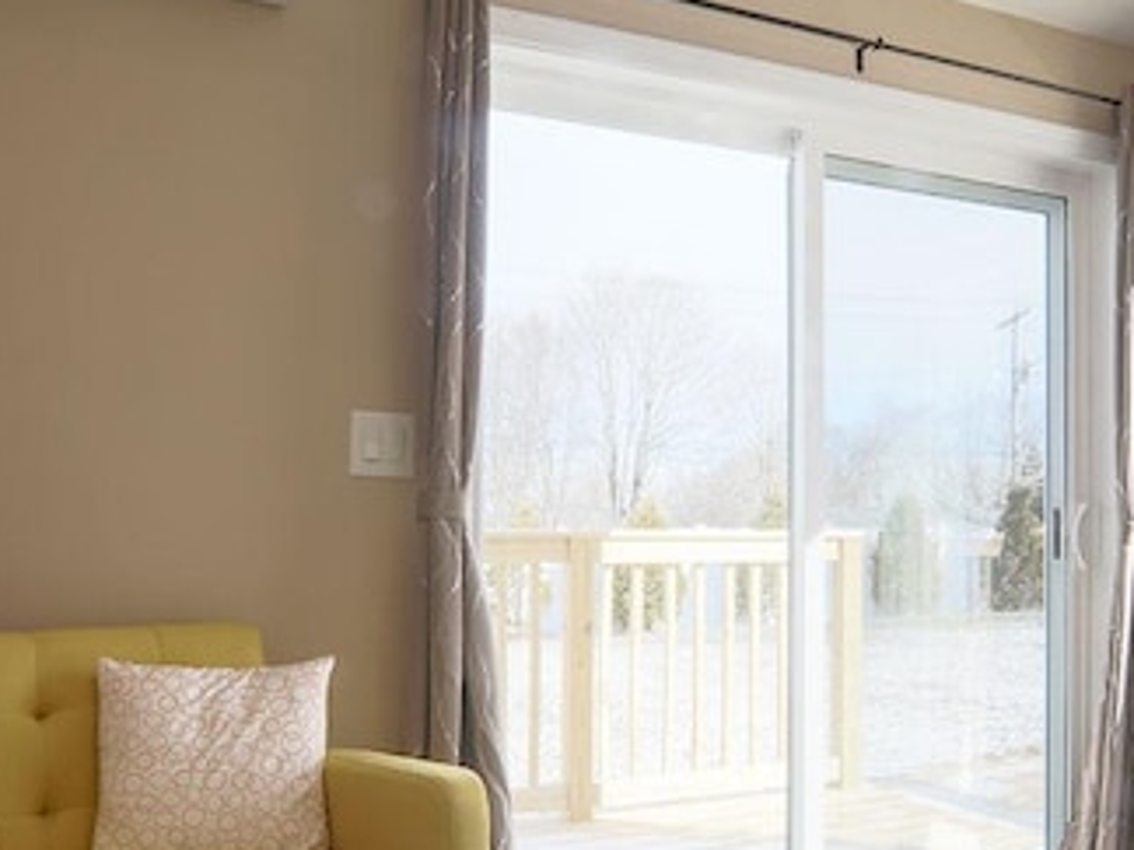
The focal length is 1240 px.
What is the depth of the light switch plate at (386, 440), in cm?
264.1
